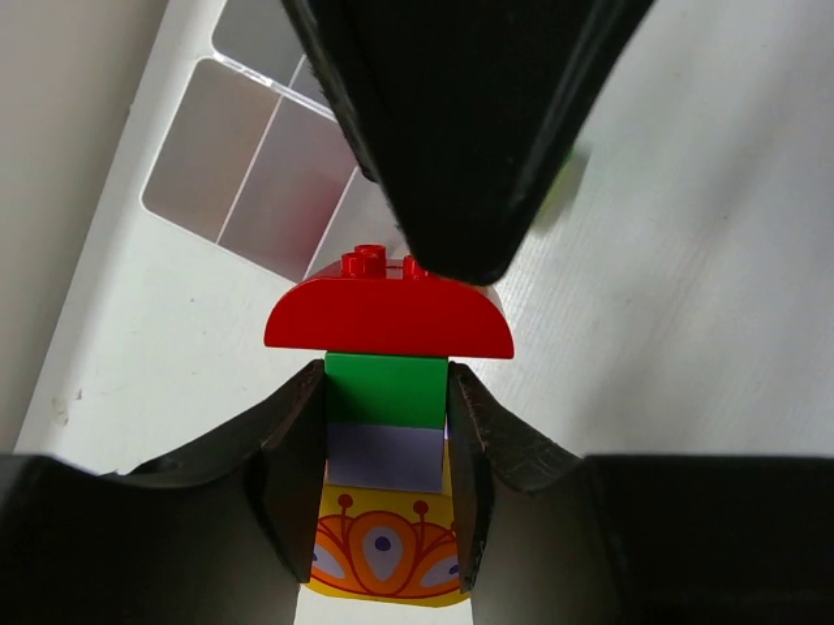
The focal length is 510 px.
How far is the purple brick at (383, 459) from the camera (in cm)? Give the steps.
Actual size: about 1.8 cm
Endpoints: (382, 489), (386, 426)
Size in the image = sqrt((386 - 382)^2 + (489 - 426)^2) = 63 px
Depth = focal length * actual size / size in the image = 510 * 1.8 / 63 = 14.6 cm
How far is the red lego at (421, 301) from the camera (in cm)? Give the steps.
Actual size: about 5.3 cm
Endpoints: (285, 294), (500, 306)
Size in the image = sqrt((500 - 285)^2 + (306 - 294)^2) = 215 px
Depth = focal length * actual size / size in the image = 510 * 5.3 / 215 = 12.6 cm
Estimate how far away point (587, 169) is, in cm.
32.3
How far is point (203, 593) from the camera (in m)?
0.063
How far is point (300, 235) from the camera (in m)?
0.338
